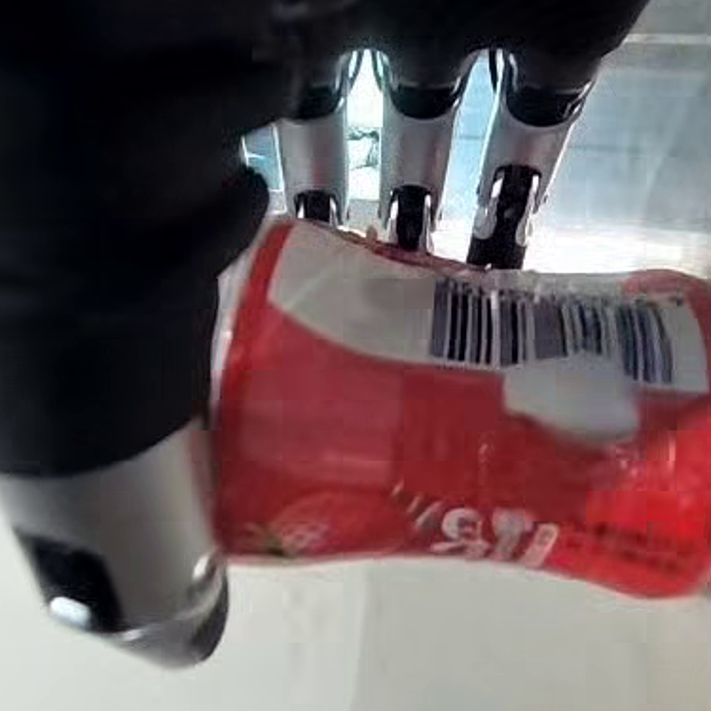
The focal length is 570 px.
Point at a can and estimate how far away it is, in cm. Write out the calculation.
Position in the image: (421, 404)
Edges: (477, 560), (503, 271)
Size in pixels = √((503 - 477)² + (560 - 271)²) = 290 px
Actual size ≈ 4.8 cm
Distance = focal length × actual size / size in pixels = 570 × 4.8 / 290 = 9.4 cm
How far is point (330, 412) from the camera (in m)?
0.084
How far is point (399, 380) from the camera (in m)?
0.087
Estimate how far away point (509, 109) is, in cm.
11.8
